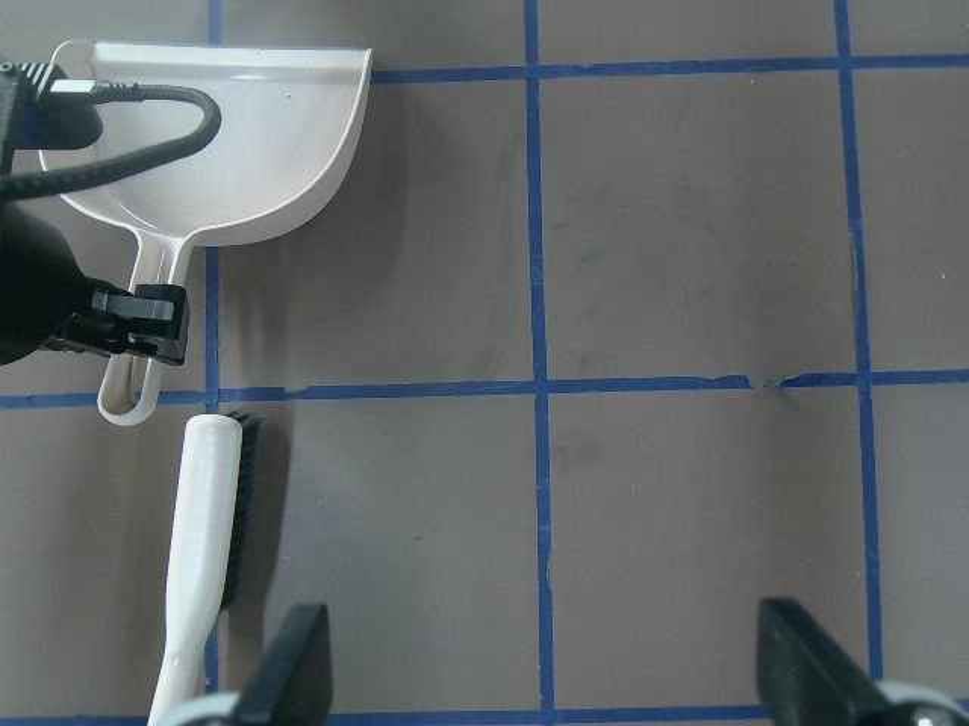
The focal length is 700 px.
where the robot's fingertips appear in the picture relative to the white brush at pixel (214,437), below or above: below
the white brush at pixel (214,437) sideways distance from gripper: left: 19.6 centimetres
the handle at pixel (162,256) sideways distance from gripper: left: 23.3 centimetres
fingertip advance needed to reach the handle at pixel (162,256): 32.5 centimetres
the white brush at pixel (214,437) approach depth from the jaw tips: 30.8 centimetres
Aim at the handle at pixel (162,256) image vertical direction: up
